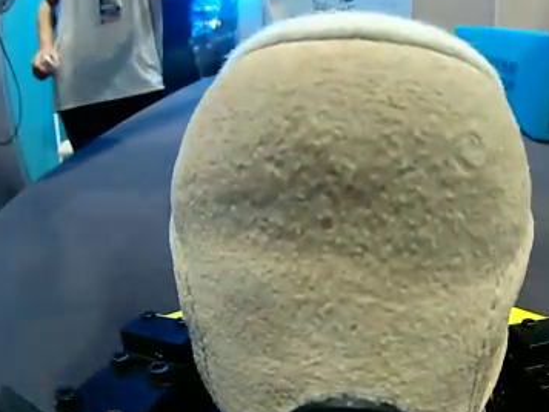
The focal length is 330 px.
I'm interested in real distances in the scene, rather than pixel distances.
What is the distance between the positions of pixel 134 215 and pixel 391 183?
238 millimetres

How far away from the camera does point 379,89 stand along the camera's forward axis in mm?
48

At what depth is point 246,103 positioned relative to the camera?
2.20 inches

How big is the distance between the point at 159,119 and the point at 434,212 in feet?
1.778

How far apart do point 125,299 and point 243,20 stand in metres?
2.181

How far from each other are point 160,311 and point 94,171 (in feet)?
0.843

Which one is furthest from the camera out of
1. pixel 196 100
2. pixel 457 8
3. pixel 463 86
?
pixel 457 8

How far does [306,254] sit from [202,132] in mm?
31

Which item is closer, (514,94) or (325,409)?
(325,409)

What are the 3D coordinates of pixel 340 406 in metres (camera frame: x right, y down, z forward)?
(0.010, 0.038, 0.052)

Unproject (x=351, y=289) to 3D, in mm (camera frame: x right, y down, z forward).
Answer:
(13, 15, 53)

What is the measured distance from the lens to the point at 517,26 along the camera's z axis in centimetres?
124.8

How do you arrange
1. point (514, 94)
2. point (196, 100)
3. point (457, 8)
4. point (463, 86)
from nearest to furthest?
point (463, 86), point (514, 94), point (196, 100), point (457, 8)

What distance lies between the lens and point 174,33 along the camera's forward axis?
1769 mm

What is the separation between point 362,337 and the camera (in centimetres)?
5.3

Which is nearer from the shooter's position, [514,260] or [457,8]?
[514,260]

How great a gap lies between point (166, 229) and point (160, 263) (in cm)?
3.7

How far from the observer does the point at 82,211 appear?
26.3 centimetres

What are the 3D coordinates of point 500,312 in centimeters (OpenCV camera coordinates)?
(4.4, 2.3, 5.1)

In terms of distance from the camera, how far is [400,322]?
0.170ft

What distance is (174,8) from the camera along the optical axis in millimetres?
1688

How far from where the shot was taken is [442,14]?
139.4 centimetres

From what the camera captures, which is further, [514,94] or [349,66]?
[514,94]
